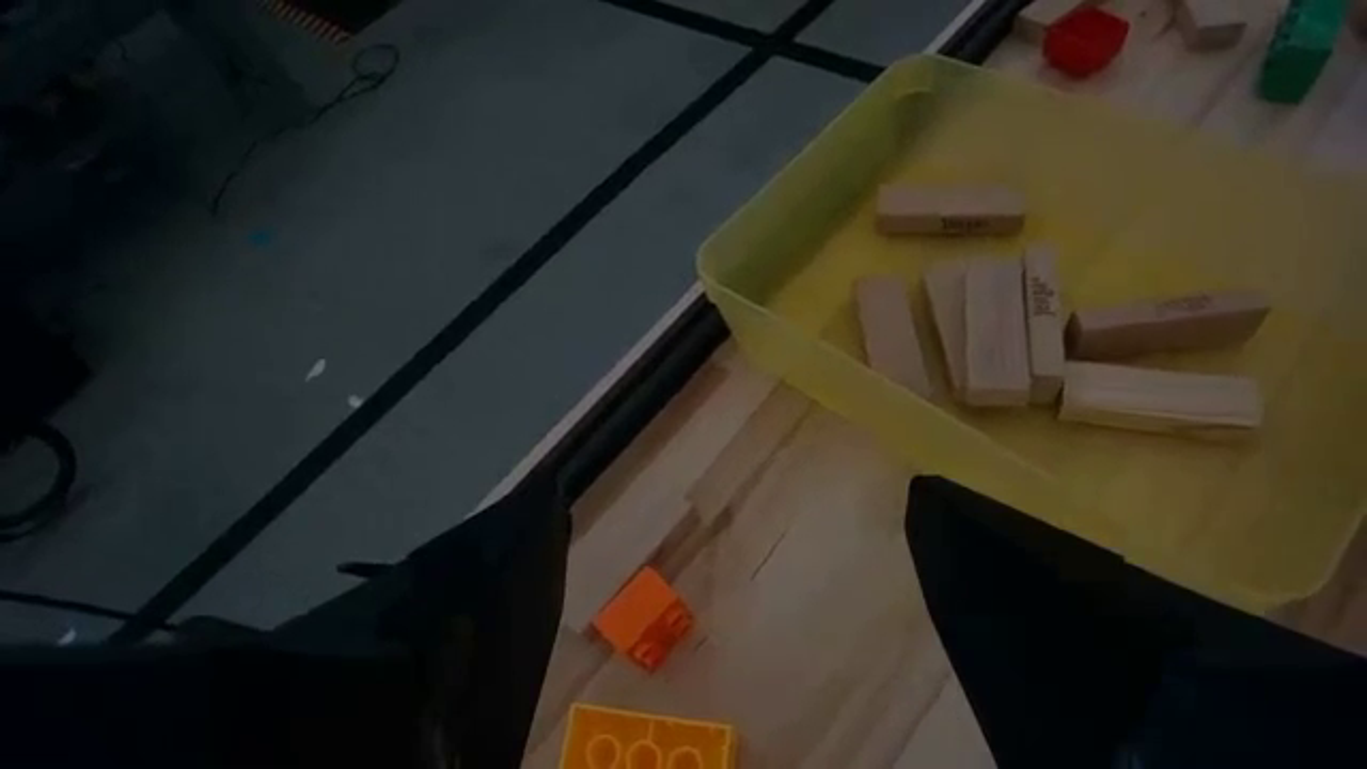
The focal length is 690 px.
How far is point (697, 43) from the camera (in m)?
2.054
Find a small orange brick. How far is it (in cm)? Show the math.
Pixel: (643, 616)
Edge pixels: (617, 650), (673, 591)
Apparent size = √((673 - 617)² + (650 - 591)²) = 81 px
Actual size ≈ 3.2 cm
Distance = focal length · actual size / apparent size = 690 · 3.2 / 81 = 27.3 cm
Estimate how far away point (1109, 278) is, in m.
0.345
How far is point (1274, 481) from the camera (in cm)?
27.9
